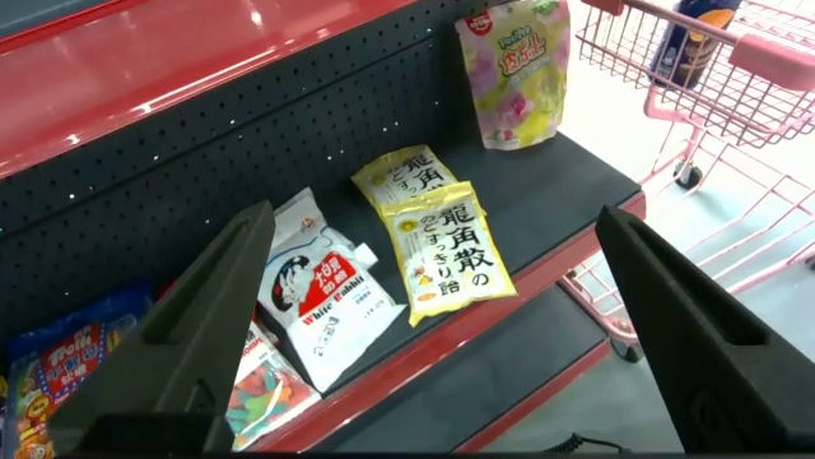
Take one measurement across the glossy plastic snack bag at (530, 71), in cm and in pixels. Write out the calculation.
Actual size: about 15.2 cm
Opposite edges: (471, 85), (567, 63)
Apparent size = sqrt((567 - 471)^2 + (85 - 63)^2) = 98 px
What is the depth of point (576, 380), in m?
0.94
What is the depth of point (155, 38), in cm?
16.3
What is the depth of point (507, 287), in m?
0.51
